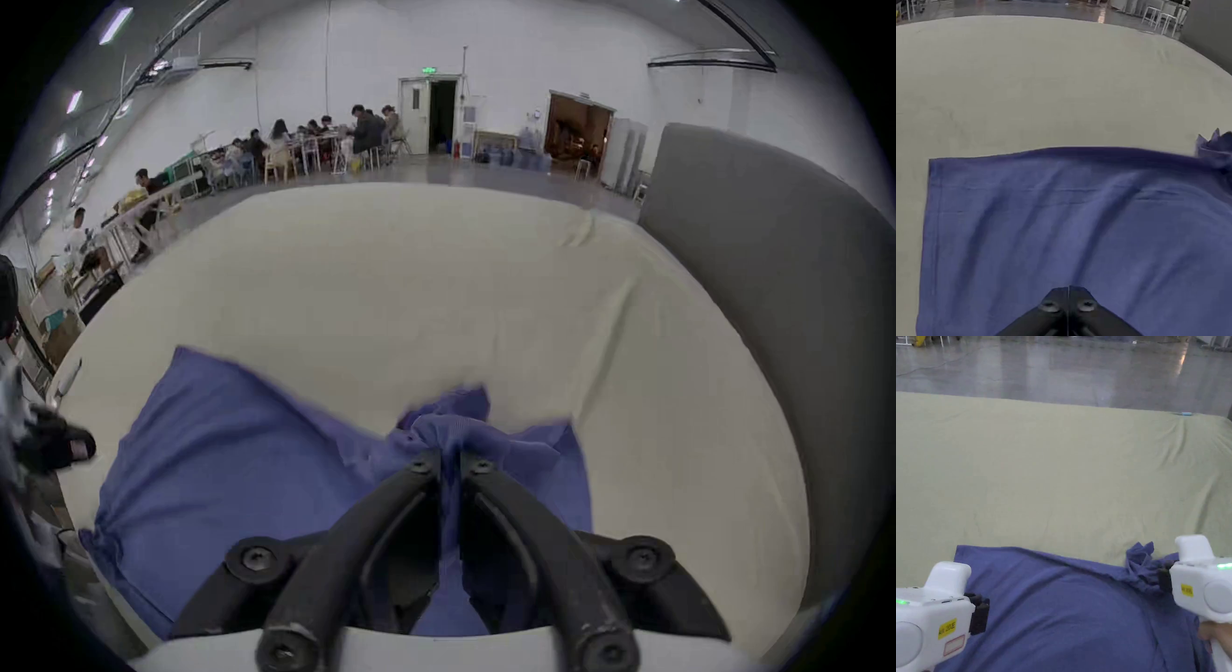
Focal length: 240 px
How far off is the flat shirt @ 1095,231 from whoever took this picture? Measure in cm. A rough figure will do. Answer in JSON.
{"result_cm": 24}

How far off is the point at 1151,285 from whoever took this picture? Measure in cm. A rough figure will do. Answer in JSON.
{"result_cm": 21}

How far off is the point at 1225,173 from whoever took this picture? Measure in cm. A rough figure will do. Answer in JSON.
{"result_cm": 34}

